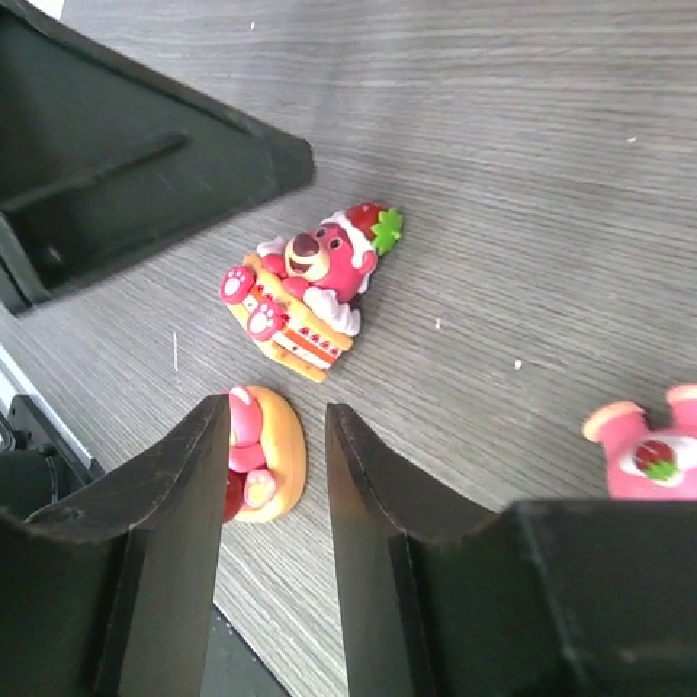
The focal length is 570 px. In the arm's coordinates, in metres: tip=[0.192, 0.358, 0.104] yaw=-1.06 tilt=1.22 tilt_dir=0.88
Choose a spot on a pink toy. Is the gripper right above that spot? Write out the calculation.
Pink toy: pixel (694, 458)
Going straight down, the gripper lands at: (445, 429)
Offset right in the image: about 0.080 m
Offset up in the image: about -0.010 m
Image right, in the arm's axes = (cos(yaw), sin(yaw)) = (cos(-1.06), sin(-1.06)) = (0.489, -0.872)
Image up, in the arm's axes = (-sin(yaw), cos(yaw)) = (0.872, 0.489)
Move = offset right * image right + offset up * image up = 0.080 * (0.489, -0.872) + (-0.010) * (0.872, 0.489) = (0.030, -0.075) m
Goal = tip + move = (0.192, 0.358) + (0.030, -0.075) = (0.222, 0.283) m
Length of the move = sqrt(0.030^2 + (-0.075)^2) = 0.081 m
Lined up (within 0.02 m)? 0.081 >= 0.02, so no
